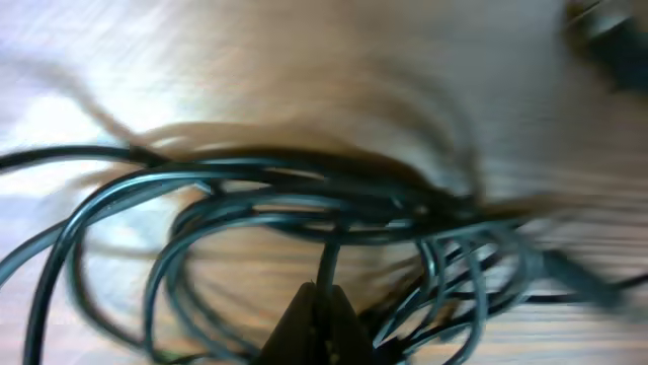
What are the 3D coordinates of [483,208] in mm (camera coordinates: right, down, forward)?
(56, 9, 116)

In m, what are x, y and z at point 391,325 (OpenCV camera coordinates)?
(0.028, 0.060, 0.138)

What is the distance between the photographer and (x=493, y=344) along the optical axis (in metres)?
0.183

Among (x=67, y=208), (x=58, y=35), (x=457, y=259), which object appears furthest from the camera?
(x=457, y=259)

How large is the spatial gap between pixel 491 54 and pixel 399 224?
0.057m

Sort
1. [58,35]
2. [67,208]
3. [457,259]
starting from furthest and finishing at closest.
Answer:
[457,259] > [67,208] > [58,35]

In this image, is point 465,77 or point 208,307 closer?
point 465,77

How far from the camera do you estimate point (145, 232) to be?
10.4 centimetres

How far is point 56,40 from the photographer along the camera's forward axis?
0.227 ft

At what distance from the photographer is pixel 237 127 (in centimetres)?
8.6

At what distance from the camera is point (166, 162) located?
0.294 feet

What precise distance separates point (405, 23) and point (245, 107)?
4.3 cm

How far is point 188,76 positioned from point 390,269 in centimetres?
9.7

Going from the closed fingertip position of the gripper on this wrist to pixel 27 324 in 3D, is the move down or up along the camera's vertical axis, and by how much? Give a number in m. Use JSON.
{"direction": "down", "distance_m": 0.018}

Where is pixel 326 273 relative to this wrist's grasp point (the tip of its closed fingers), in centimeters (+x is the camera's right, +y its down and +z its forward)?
(0.2, -0.1, 2.5)

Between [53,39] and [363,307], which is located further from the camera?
[363,307]

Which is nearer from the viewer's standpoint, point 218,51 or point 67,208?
point 218,51

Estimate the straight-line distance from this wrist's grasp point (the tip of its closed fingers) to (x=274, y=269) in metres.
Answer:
0.032

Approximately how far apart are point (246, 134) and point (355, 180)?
0.034 m

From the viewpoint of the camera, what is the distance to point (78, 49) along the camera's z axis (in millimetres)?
71

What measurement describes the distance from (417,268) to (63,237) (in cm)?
12.1

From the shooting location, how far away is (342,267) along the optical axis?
0.126 meters

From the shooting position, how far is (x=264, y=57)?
0.251ft

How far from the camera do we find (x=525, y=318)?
0.172 m

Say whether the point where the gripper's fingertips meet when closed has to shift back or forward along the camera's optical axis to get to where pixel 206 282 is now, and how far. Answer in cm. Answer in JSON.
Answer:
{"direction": "forward", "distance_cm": 2.6}

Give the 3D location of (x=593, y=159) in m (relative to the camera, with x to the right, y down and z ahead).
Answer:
(0.090, -0.008, 0.108)

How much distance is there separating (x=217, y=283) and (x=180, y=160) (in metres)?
0.054
